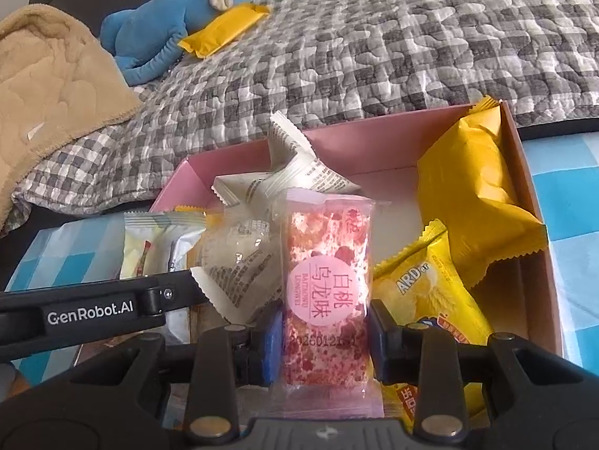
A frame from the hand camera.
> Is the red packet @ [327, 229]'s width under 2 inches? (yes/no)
yes
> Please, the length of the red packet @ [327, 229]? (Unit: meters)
approximately 0.068 meters
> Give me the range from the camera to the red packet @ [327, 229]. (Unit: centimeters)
approximately 13.6 centimeters
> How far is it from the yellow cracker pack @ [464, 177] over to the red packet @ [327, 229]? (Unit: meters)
approximately 0.081 meters
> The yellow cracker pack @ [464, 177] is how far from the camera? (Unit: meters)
approximately 0.177 meters
